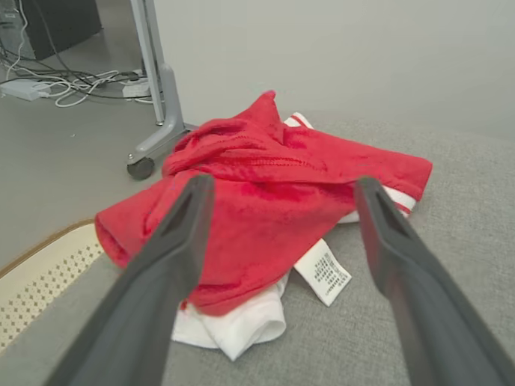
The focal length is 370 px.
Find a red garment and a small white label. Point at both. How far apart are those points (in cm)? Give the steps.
Red garment: pixel (286, 169), depth ≈ 22.8 cm
Small white label: pixel (320, 268), depth ≈ 21.6 cm
Gap across the image ≈ 6.1 cm
Depth gap = 22.8 - 21.6 = 1.2 cm
Total distance = √(gap across the image² + depth gap²) = √(6.1² + 1.2²) = 6.2 cm
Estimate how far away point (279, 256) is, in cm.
20.9
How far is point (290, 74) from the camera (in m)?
0.78
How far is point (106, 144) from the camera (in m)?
1.03
